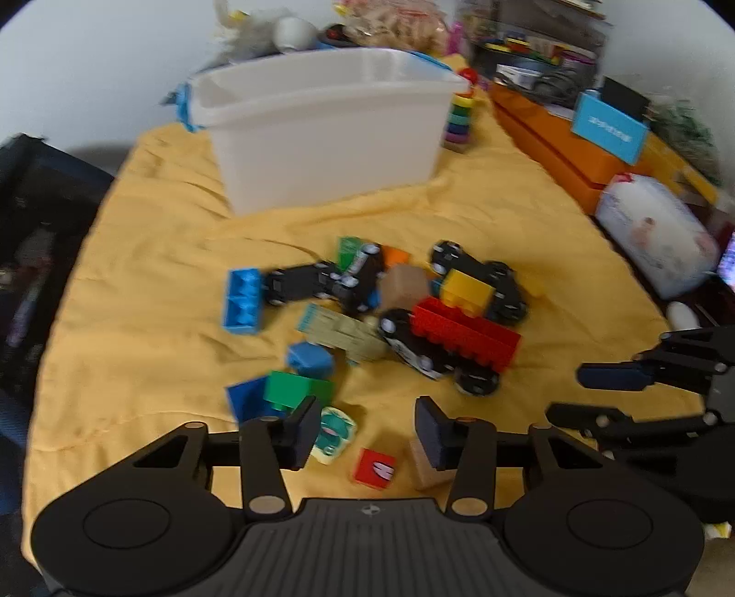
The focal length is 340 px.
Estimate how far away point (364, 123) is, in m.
0.270
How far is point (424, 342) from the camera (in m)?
0.221
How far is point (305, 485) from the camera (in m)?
0.182
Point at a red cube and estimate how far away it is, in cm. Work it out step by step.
Position in the image: (375, 468)
Edge pixels: (356, 463), (393, 476)
Apparent span = sqrt((393 - 356)^2 + (476 - 463)^2) = 39 px
Physical span: about 2.1 cm
Depth = focal length * physical span / apparent span = 340 * 2.1 / 39 = 18.3 cm
